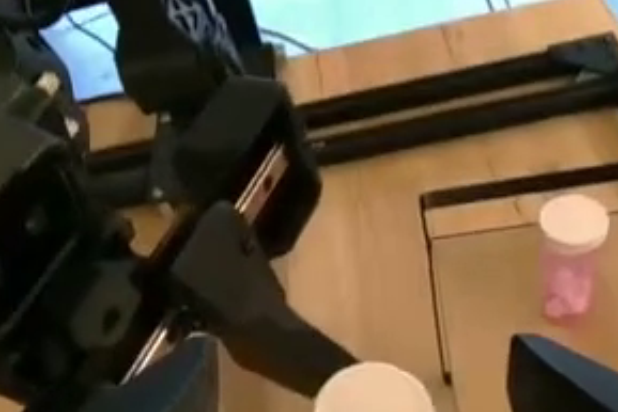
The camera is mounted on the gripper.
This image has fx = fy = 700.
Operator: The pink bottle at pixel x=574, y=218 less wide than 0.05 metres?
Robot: yes
